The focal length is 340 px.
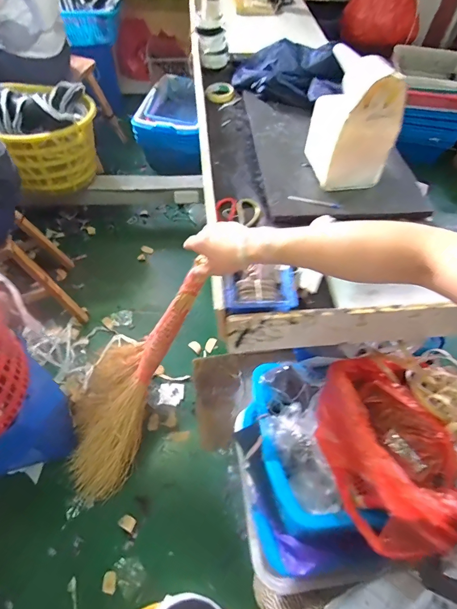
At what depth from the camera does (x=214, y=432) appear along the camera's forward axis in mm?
1276

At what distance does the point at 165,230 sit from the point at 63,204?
0.620m

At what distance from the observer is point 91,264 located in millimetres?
1818

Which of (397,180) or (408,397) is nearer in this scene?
(408,397)

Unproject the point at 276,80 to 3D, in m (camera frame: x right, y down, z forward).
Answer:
(0.151, -0.709, 1.054)

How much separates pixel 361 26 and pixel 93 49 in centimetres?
177.5

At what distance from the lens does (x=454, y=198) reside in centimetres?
222.7

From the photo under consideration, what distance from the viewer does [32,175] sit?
153.0cm

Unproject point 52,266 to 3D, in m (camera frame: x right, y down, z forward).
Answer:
(-0.921, -0.202, 1.771)

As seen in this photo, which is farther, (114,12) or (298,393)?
(114,12)

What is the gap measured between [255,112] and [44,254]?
4.116ft

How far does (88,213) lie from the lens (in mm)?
2016

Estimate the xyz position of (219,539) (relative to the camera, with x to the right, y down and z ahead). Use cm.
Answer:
(-3.0, 79.2, 117.4)

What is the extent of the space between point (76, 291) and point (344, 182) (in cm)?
132.8

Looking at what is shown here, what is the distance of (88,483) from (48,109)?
1.422 meters

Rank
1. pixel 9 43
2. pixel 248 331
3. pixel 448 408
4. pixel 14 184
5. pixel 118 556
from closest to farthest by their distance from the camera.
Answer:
pixel 248 331 < pixel 448 408 < pixel 14 184 < pixel 118 556 < pixel 9 43

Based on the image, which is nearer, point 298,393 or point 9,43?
point 298,393

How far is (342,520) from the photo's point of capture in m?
0.663

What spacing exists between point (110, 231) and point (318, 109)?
4.694 ft

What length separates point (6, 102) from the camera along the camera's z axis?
1335 millimetres

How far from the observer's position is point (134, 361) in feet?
3.815

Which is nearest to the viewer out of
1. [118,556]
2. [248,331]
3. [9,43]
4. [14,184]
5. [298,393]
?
[248,331]

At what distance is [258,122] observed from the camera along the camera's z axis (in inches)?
45.24
